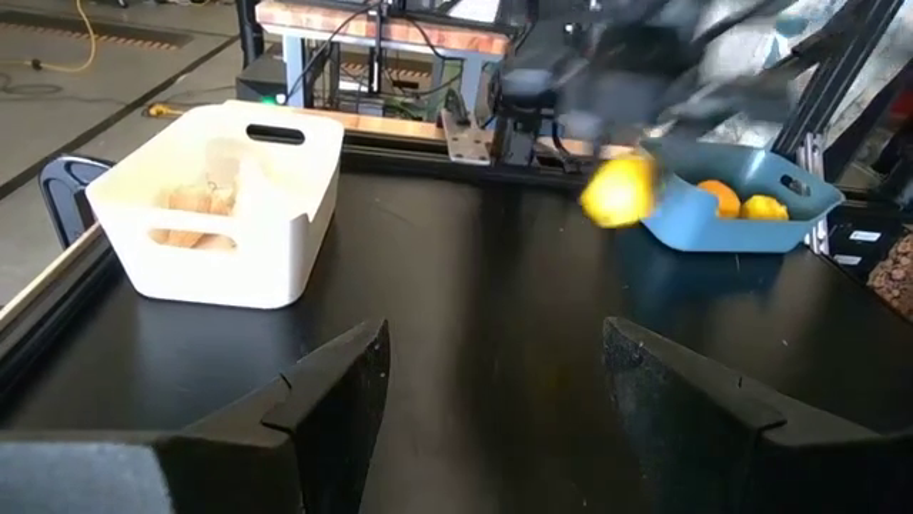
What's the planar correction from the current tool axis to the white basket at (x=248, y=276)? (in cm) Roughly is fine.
The sideways and vertical offset from the gripper's axis to the white basket at (x=248, y=276) is 16 cm left and 7 cm down.

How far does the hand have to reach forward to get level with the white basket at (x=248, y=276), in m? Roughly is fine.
0.21 m.

